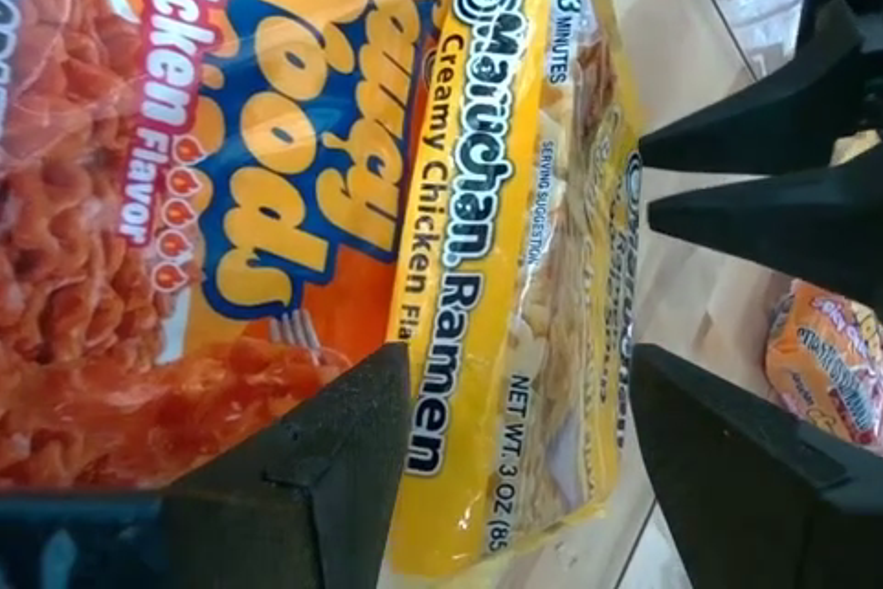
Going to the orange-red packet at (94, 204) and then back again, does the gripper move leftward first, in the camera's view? yes
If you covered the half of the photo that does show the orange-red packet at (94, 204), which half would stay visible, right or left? right
